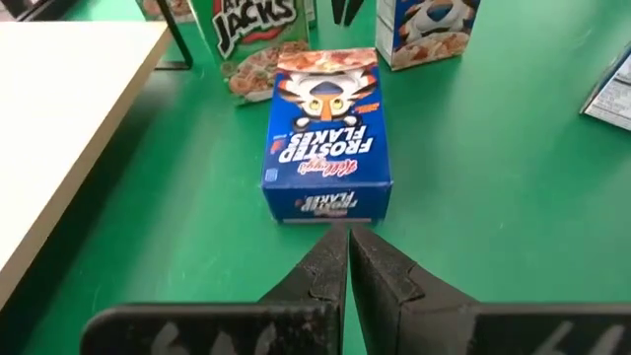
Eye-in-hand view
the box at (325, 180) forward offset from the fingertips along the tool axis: 0.06 m
